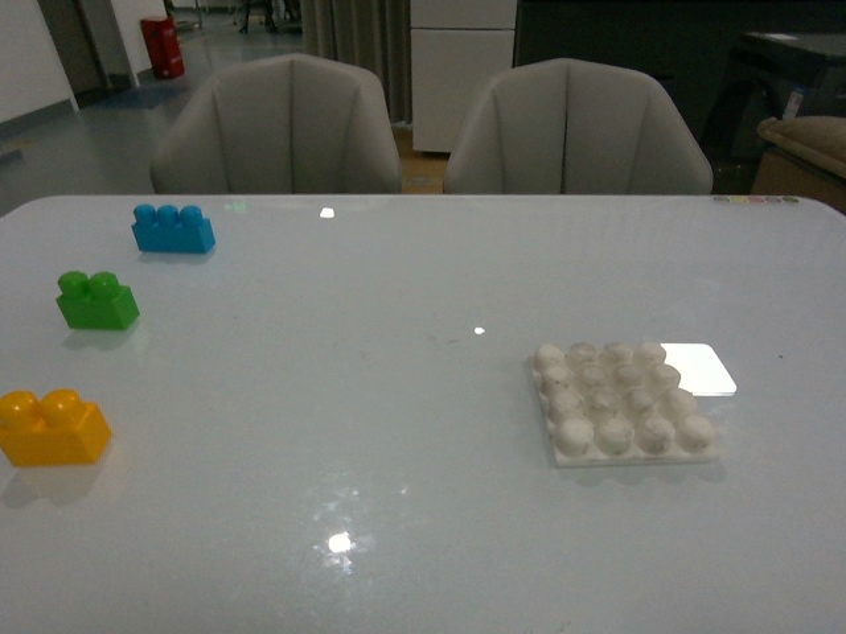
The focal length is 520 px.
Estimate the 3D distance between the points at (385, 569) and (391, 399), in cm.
16.5
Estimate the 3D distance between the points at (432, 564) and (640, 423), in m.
0.195
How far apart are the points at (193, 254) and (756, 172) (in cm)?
208.7
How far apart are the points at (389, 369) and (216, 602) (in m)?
0.236
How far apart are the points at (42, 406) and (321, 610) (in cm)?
25.4
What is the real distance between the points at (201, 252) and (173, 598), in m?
0.471
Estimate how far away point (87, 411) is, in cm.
39.5
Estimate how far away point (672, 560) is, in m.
0.350
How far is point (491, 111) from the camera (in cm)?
97.8
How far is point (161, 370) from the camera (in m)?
0.505
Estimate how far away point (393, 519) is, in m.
0.365
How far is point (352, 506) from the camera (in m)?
0.374
